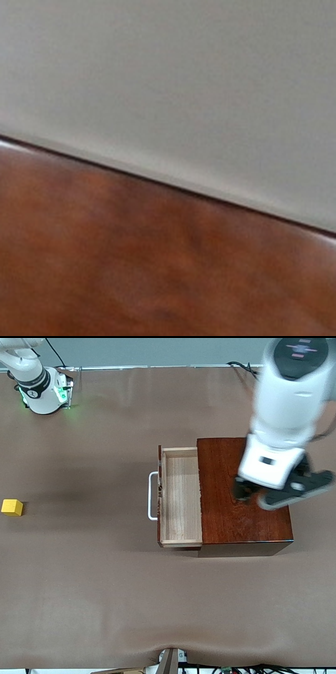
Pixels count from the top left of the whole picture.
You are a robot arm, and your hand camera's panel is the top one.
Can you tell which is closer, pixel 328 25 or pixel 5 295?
pixel 5 295

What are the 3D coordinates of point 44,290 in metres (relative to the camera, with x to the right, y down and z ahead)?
(-0.072, 0.071, 0.367)

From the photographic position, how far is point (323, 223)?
0.579 metres

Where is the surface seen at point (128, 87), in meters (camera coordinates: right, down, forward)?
(-0.036, -0.072, 0.576)

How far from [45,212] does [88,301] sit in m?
0.057

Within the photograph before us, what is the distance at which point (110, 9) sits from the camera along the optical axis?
57.6 centimetres

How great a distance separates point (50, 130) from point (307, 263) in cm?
29.0

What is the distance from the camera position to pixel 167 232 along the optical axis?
36.6 centimetres

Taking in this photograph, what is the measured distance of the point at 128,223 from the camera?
36.6cm

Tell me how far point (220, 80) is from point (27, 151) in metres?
0.255

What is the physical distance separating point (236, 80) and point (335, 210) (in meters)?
0.141

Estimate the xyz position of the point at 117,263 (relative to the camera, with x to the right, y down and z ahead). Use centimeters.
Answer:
(-3.0, 5.4, 36.6)

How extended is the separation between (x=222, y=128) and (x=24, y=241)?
0.848ft

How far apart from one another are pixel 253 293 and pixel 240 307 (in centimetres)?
1.1

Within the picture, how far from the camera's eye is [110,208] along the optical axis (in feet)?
1.201

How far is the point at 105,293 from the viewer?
1.203 ft

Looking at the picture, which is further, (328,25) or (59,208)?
(328,25)

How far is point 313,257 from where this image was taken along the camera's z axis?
1.206ft

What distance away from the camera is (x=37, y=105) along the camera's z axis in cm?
57.6

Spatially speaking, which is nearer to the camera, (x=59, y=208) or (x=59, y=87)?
(x=59, y=208)

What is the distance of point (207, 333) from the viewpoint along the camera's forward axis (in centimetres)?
36.7
